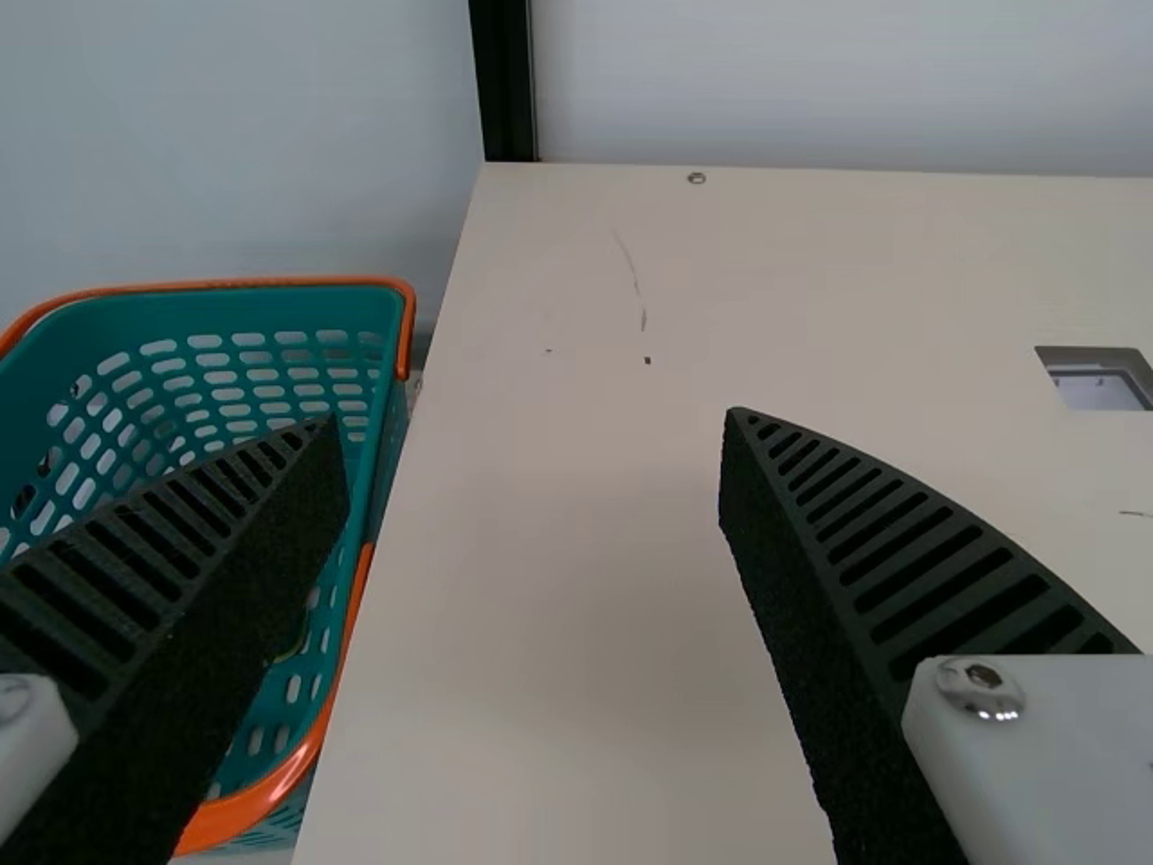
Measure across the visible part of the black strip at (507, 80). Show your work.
Physical span ≈ 4.0 cm
Edge pixels: (478, 82), (532, 79)
Span in the image = √((532 − 478)² + (82 − 79)²) = 54 px
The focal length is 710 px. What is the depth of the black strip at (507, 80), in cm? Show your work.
Distance = focal length × physical span / span in the image = 710 × 4.0 / 54 = 52.6 cm
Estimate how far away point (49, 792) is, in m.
0.064
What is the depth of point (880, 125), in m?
0.573
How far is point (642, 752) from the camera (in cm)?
26.9
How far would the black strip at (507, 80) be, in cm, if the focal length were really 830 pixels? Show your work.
Distance = focal length × physical span / span in the image = 830 × 4.0 / 54 = 61.5 cm
